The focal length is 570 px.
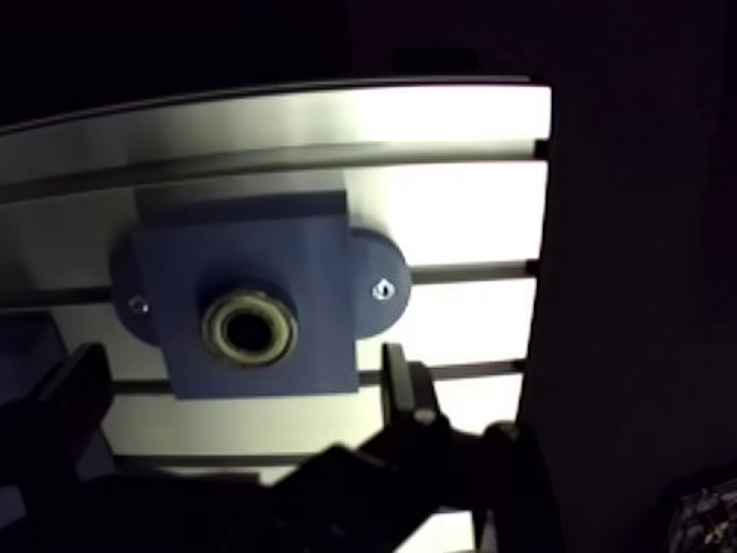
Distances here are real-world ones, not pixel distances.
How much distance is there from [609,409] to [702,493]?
2.374ft

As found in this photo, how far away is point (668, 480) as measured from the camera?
177.5 cm

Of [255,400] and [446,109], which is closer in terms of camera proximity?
[446,109]

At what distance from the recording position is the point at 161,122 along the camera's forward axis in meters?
0.187

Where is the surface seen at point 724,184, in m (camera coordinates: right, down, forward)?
(0.934, -0.245, 1.250)

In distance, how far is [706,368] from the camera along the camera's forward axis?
1.536 m

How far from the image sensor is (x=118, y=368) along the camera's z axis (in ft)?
0.772

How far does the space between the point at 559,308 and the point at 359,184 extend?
129.4 centimetres

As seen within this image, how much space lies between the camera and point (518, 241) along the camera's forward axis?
0.714 feet

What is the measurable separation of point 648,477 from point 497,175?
197.0cm

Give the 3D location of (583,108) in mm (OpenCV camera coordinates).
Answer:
(478, -374, 1149)

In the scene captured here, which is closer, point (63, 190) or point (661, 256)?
point (63, 190)

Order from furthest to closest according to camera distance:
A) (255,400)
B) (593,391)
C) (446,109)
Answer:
(593,391), (255,400), (446,109)

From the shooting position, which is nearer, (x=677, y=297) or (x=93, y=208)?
(x=93, y=208)

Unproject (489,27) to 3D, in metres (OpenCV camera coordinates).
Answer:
(0.251, -0.512, 1.061)

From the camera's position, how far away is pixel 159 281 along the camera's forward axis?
189 millimetres

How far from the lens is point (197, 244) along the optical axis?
184 millimetres

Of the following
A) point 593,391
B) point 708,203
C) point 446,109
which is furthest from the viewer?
point 593,391

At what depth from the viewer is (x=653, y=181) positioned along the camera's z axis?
1.239 metres

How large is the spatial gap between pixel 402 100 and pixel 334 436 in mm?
157

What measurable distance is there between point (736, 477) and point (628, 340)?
101.0 cm

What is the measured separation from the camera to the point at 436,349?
0.788 feet

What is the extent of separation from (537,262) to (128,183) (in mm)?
166
